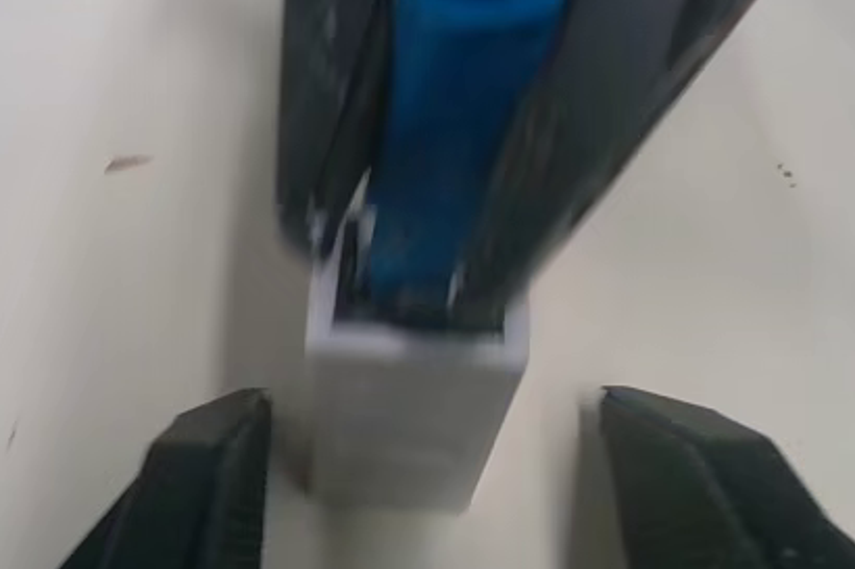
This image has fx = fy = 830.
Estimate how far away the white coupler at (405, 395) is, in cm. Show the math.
Physical span ≈ 1.9 cm
Edges: (307, 381), (507, 411)
Apparent span = sqrt((507 - 307)^2 + (411 - 381)^2) = 202 px
Distance = focal length * physical span / apparent span = 830 * 1.9 / 202 = 7.8 cm
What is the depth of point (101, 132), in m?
0.128
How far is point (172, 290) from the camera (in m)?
0.114
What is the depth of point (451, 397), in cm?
7.9
